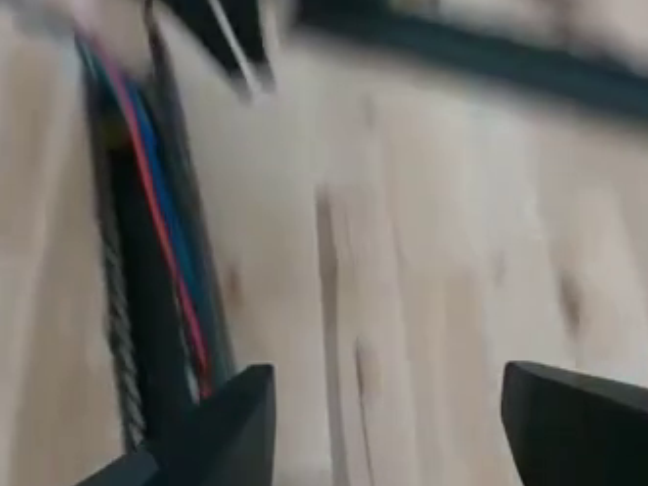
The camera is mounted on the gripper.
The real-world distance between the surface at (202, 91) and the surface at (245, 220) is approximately 11.1 centimetres.
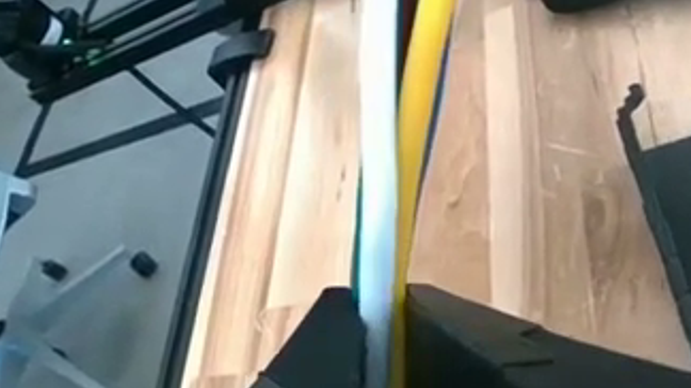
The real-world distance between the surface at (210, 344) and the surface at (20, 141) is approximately 261.1 centimetres.
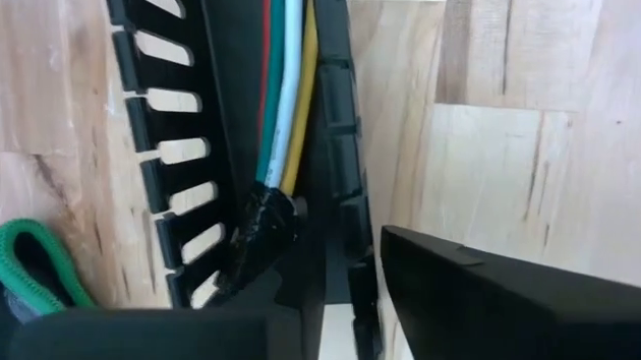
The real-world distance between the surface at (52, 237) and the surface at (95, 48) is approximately 7.8 centimetres.
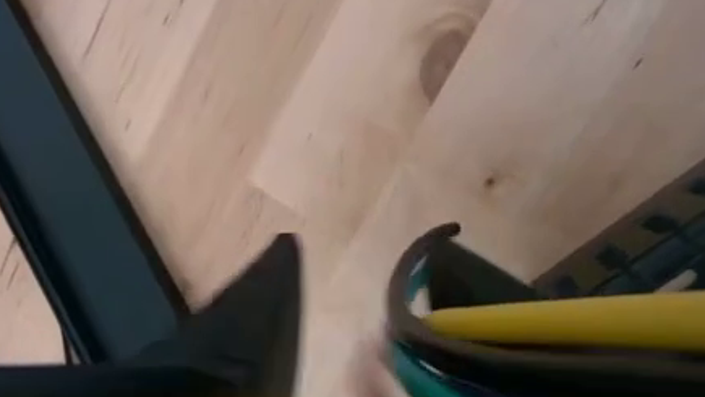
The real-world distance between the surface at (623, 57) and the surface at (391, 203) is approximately 8.3 centimetres.
